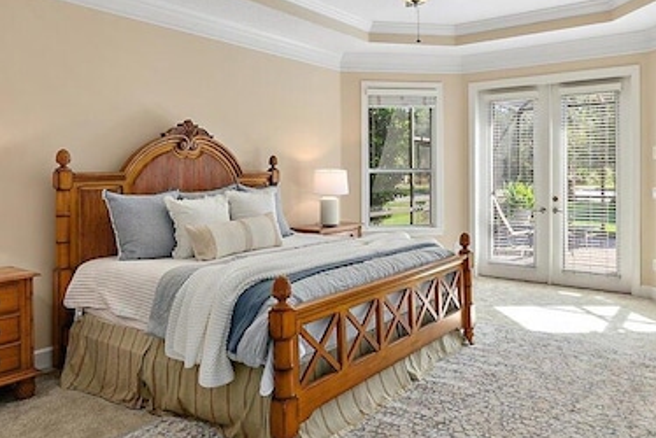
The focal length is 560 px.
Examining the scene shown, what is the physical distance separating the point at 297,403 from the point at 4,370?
5.89ft

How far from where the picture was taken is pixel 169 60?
459cm

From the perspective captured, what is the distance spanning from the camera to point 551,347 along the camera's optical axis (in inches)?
155

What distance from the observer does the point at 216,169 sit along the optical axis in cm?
491

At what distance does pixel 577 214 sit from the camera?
5.70m

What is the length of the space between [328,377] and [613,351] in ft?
7.22

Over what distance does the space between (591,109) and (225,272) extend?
171 inches

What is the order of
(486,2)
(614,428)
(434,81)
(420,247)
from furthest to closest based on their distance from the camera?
(434,81), (486,2), (420,247), (614,428)

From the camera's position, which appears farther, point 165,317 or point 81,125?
point 81,125

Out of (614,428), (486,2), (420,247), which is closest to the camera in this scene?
(614,428)

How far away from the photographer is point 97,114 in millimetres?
4176

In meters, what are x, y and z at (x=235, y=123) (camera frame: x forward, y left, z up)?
(5.18, 0.82, 0.89)

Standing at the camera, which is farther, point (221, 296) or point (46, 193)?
point (46, 193)

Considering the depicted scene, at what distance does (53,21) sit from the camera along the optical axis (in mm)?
3891

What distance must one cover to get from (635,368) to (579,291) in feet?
7.26

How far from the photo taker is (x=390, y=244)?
392cm

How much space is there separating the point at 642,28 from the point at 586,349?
3141 millimetres

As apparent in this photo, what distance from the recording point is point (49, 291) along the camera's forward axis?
4.01 meters

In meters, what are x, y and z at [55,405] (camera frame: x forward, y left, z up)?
(3.42, 1.49, -1.02)

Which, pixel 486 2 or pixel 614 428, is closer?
pixel 614 428

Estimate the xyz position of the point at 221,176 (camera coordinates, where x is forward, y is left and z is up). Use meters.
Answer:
(4.95, 0.89, 0.38)

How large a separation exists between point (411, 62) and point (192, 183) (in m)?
3.00

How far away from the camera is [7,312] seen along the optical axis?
133 inches
